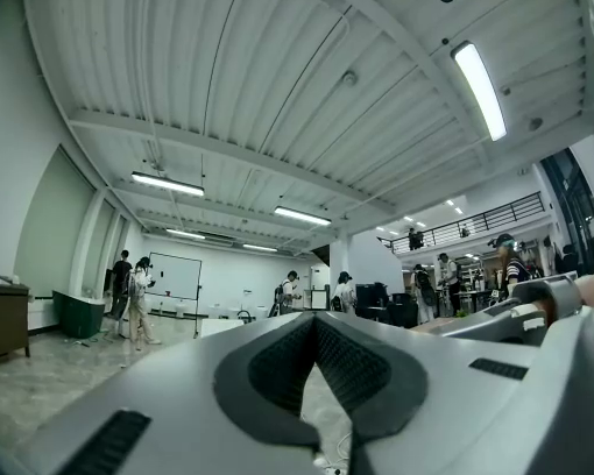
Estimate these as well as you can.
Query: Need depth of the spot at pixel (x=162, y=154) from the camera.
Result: 2.29 m
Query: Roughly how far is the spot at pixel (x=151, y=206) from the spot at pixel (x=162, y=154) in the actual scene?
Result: 2.74 m
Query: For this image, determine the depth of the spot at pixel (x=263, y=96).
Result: 1.50 m
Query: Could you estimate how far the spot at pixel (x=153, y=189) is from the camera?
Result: 3.33 m
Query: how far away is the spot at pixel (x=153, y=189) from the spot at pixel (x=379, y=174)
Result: 4.67 m
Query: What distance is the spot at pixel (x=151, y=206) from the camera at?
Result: 4.20 m
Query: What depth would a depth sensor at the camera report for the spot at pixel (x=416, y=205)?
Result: 3.09 m
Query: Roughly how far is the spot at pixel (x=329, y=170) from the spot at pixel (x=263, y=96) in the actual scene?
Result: 1.49 m
